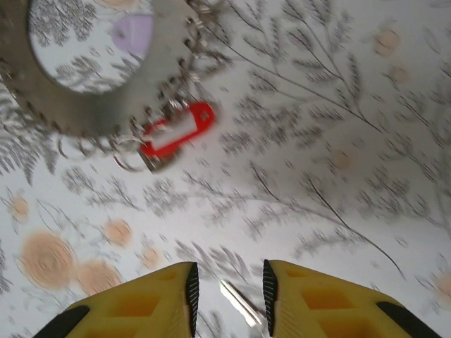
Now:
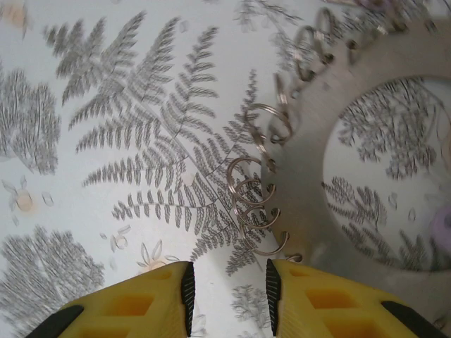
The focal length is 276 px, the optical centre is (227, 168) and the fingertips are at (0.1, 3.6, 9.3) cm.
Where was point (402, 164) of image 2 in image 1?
[81, 27]
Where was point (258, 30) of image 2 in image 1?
out of view
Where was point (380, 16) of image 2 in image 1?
out of view
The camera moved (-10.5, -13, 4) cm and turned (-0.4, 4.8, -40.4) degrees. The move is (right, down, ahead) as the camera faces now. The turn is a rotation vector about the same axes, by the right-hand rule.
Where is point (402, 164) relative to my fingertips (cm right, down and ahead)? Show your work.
Match in image 1: (81, 27)
Lens distortion: small
With the camera's turn undone = (81, 27) rotated by (0.4, -4.8, 40.4) degrees = (186, -51)
Shift in x = 186 − 402 = -216 px
Pixels from centre = 186 − 227 = -41 px
Depth = (focal length × move right − pixels from centre × move ahead) / shift = (276 × (-10.5) − (-41) × 4) / (-216) = (-2898 − (-164)) / (-216) = -2734 / (-216) = 12.7 cm
Right of the camera = (x − centre x) × depth / focal length = (402 − 227) × 12.7 / 276 = 8.1 cm
Down from the camera = (y − centre y) × depth / focal length = (164 − 168) × 12.7 / 276 = -0.2 cm
Offset = (right, down, depth) − fingertips = (8.1, -0.2, 12.7) − (0.1, 3.6, 9.3) = (8.0, -3.8, 3.4) cm
Would closing now pinch that exact spot? no
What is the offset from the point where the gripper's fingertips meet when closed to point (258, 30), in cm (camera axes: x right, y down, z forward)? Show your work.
Match in image 1: out of view, so can't triangulate
Estimated depth ≈ 13.1 cm
Right of the camera = (x − centre x) × depth / focal length = (258 − 227) × 13.1 / 276 = 1.5 cm
Down from the camera = (y − centre y) × depth / focal length = (30 − 168) × 13.1 / 276 = -6.5 cm
Offset = (right, down, depth) − fingertips = (1.5, -6.5, 13.1) − (0.1, 3.6, 9.3) = (1.4, -10.1, 3.8) cm
Would closing now pinch that exact spot? no
